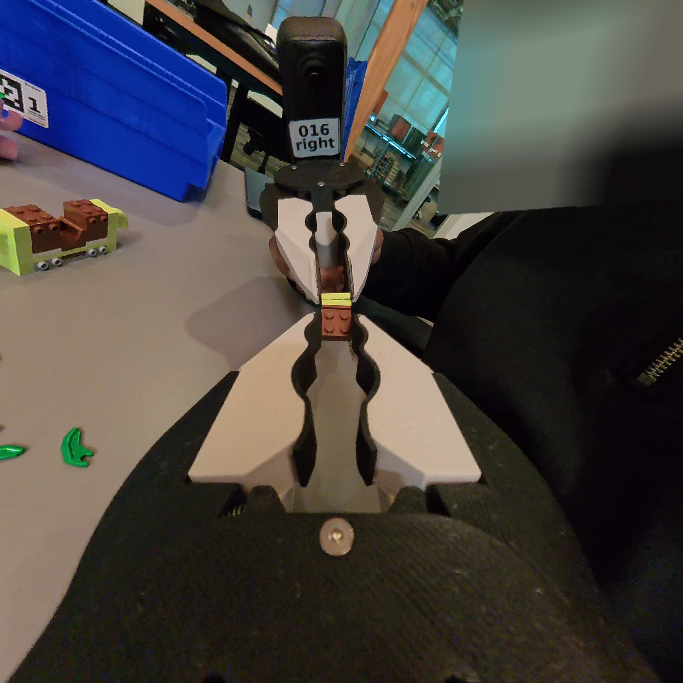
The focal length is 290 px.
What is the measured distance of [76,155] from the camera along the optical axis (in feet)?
0.898

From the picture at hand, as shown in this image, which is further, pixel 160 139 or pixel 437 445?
pixel 160 139

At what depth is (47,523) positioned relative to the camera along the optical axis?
10.8 cm

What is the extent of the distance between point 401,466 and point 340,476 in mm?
133

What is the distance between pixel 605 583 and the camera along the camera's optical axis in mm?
133

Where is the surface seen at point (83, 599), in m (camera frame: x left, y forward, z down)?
(0.041, 0.046, 0.041)

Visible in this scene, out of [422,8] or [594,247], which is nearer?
[594,247]

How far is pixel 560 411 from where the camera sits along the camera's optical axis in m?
0.170

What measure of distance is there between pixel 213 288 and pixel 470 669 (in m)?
0.263

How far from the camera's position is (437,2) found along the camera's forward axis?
429.2cm

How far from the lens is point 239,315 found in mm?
242

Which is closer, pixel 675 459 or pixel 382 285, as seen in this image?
pixel 675 459

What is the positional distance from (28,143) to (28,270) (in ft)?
0.605

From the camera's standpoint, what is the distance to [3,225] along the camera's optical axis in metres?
0.151

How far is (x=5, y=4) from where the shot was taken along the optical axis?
0.661 feet

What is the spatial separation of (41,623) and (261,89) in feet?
5.602

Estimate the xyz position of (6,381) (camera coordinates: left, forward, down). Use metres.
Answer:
(0.153, 0.131, 0.018)
